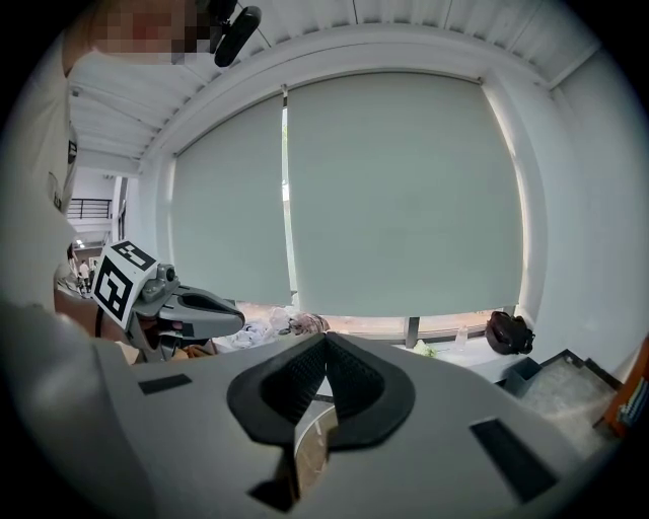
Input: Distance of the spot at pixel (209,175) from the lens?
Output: 122.4 centimeters.
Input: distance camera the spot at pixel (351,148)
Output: 88.9 centimeters.
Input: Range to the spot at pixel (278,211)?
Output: 106.2 centimeters.
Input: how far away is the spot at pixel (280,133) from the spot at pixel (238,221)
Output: 79.4 centimeters.
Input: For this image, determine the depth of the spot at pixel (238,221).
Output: 116.3 centimeters.
